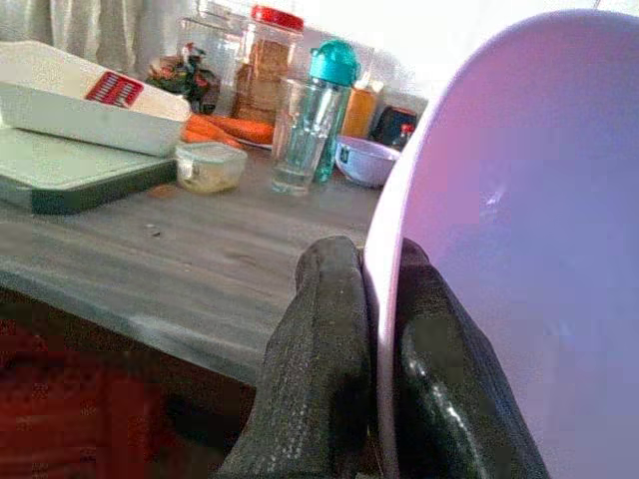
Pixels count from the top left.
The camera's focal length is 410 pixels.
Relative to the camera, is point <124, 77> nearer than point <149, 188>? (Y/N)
N

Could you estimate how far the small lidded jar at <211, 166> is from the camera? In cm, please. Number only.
45.5

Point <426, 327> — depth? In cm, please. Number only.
6.2

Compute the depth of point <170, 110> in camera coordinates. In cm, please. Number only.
51.4

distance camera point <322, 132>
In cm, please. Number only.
52.9

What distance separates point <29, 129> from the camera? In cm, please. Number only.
45.1

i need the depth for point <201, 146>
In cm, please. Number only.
49.4

